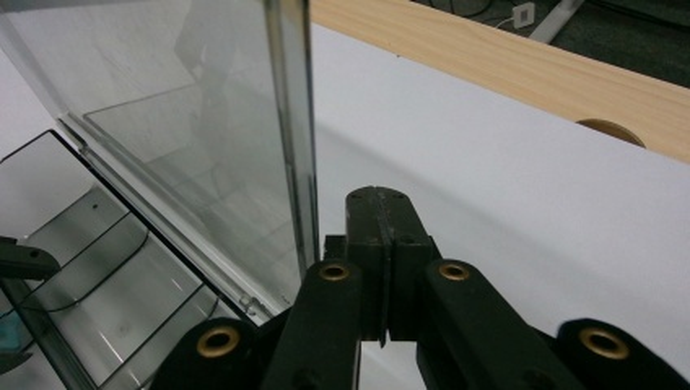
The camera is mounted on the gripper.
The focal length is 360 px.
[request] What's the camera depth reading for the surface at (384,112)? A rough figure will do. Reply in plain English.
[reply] The distance between the lens and the surface at (384,112) is 229 millimeters.
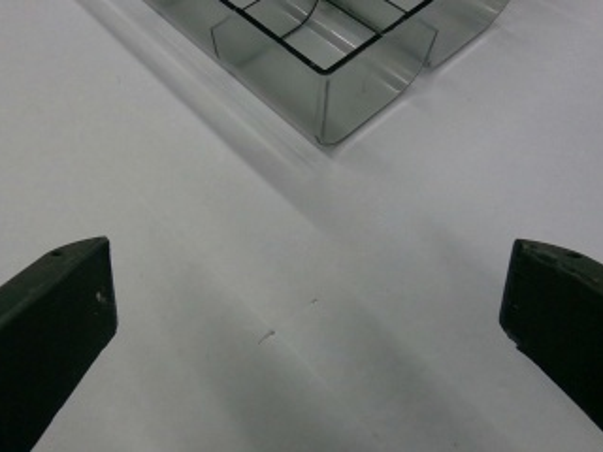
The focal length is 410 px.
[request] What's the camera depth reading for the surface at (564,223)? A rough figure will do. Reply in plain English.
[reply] The distance between the lens and the surface at (564,223) is 151 millimeters.
